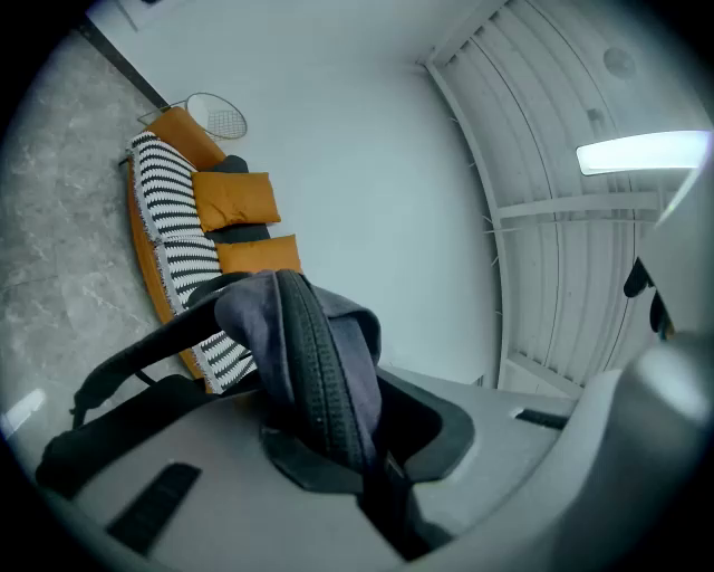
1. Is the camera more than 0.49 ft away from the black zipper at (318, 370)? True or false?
false
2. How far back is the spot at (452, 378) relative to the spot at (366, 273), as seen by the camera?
1.5 ft
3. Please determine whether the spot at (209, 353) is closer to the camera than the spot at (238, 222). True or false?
true
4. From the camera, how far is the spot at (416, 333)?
5.1 ft
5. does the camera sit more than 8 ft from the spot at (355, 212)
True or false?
false
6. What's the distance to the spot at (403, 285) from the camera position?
4.7 ft
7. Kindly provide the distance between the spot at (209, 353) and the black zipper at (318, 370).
2.6 ft
